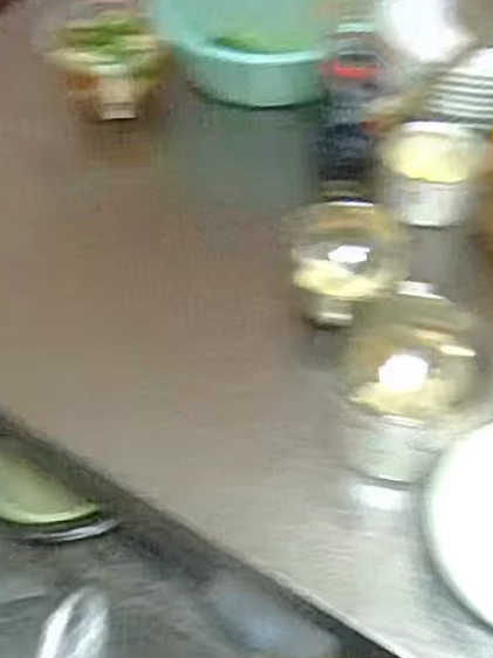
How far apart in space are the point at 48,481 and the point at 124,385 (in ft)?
0.651

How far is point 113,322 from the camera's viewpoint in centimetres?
116.8

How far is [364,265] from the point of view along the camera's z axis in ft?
2.590

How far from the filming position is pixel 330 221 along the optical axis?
79.5 cm

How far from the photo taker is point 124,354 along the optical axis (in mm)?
1180

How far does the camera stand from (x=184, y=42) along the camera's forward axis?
0.995 metres

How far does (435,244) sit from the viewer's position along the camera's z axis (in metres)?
0.847

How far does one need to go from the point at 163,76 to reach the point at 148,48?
55mm

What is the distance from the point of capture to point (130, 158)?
3.510ft

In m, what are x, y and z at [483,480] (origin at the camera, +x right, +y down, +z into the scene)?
(0.194, 0.125, 0.642)

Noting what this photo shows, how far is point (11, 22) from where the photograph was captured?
1079 millimetres

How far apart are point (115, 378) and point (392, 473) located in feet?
2.015

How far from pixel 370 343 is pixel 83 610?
16.74 inches

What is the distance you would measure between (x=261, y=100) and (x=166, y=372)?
40.0 centimetres

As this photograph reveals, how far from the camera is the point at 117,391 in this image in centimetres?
118.4

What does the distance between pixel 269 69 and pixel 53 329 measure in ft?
1.515

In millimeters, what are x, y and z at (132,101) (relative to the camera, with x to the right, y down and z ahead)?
(-138, -272, 1027)

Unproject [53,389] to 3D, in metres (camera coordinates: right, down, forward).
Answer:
(-0.280, 0.091, 1.171)
